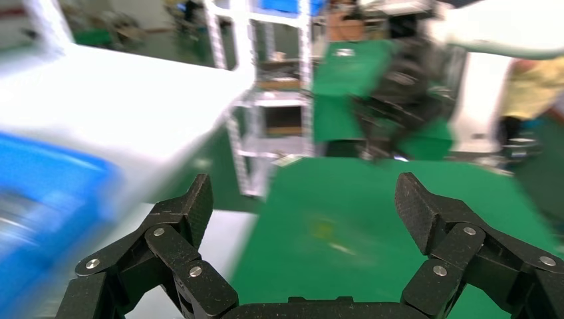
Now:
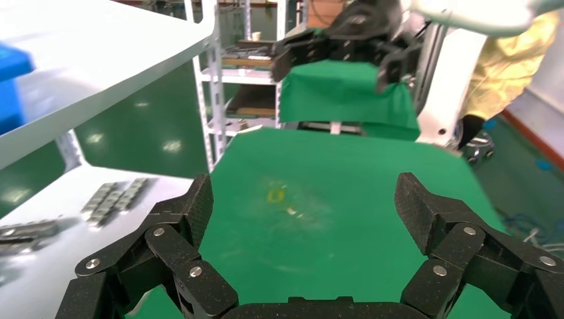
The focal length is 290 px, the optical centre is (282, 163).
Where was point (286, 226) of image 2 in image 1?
[337, 264]
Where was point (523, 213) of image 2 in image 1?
out of view
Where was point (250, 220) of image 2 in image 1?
[301, 258]
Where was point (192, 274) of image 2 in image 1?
on the gripper
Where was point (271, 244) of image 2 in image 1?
[324, 283]
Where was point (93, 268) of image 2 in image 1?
on the gripper
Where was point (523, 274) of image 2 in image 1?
on the gripper
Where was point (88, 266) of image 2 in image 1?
on the gripper
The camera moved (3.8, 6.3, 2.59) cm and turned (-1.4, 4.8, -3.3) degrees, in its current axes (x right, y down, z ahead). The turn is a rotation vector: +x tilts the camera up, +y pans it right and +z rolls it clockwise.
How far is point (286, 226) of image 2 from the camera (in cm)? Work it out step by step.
Same point in image 1: (337, 264)
Lens distortion: small
With the camera's turn undone = (337, 264) rotated by (1.4, -4.8, 3.3) degrees = (306, 257)
Disparity in y = 257 - 226 = 31 px
Pixels from centre = 257 - 163 = 94 px
Depth = (focal length × move down - pixels from centre × move ahead) / disparity = (290 × 6.3 - 94 × 2.59) / 31 = (1827 - 243.46) / 31 = 1583.54 / 31 = 51.1 cm
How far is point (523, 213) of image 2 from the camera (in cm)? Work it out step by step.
Same point in image 1: out of view, so can't triangulate
Depth by eye ≈ 178.7 cm
